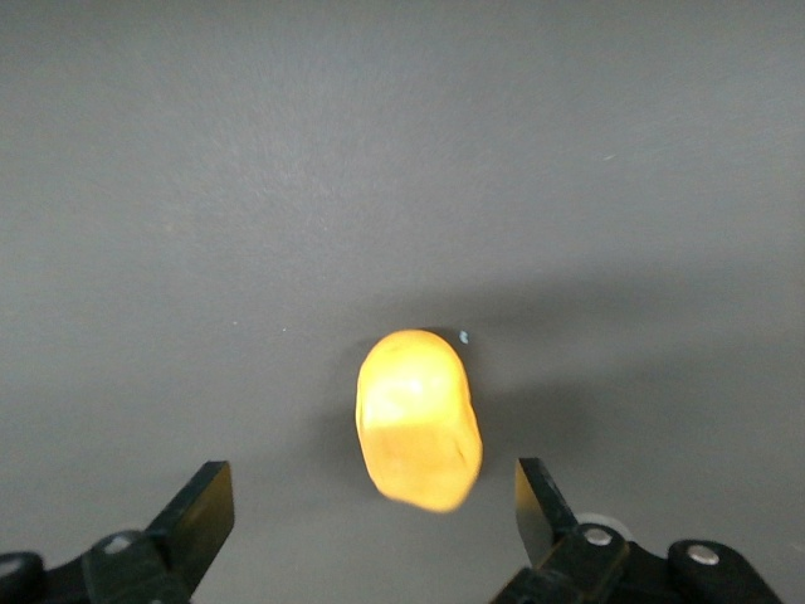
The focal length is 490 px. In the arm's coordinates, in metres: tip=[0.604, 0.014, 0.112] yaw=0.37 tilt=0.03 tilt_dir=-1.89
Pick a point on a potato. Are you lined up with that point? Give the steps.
Potato: pixel (418, 419)
Spot straight below the gripper: (386, 429)
Gap right in the picture ~ 0.015 m
Gap up in the picture ~ 0.005 m
Picture right, in the arm's axes = (cos(yaw), sin(yaw)) = (cos(0.37), sin(0.37)) = (0.932, 0.362)
Picture up, in the arm's axes = (-sin(yaw), cos(yaw)) = (-0.362, 0.932)
Move = gap right * picture right + gap up * picture up = 0.015 * (0.932, 0.362) + 0.005 * (-0.362, 0.932) = (0.012, 0.010) m
Target = tip + move = (0.604, 0.014) + (0.012, 0.010) = (0.616, 0.024) m
Distance to move = sqrt(0.012**2 + 0.010**2) = 0.016 m
Lined up (within 0.02 m)? 0.016 < 0.02, so yes
